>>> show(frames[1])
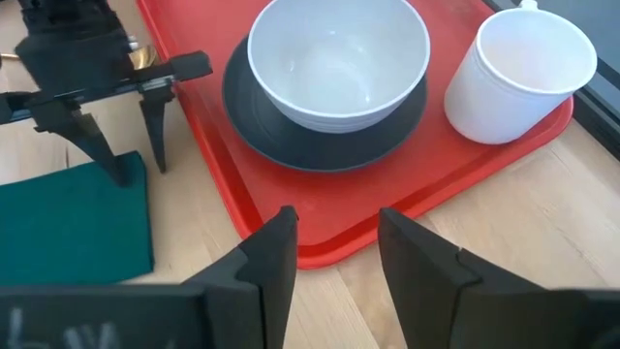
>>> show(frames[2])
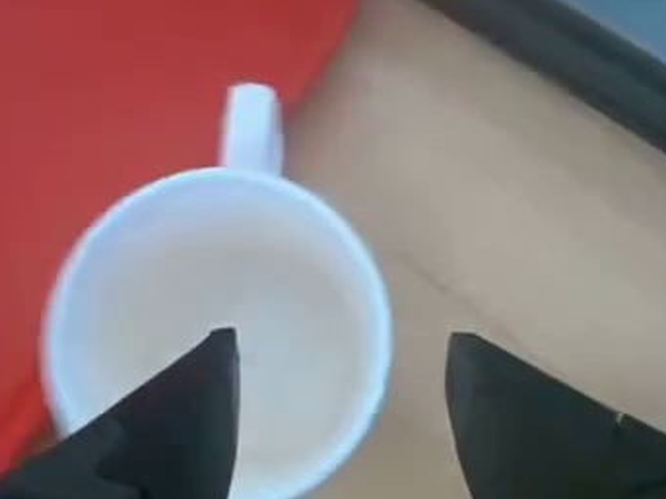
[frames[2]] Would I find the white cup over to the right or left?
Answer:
Left.
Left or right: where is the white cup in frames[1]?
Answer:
Right.
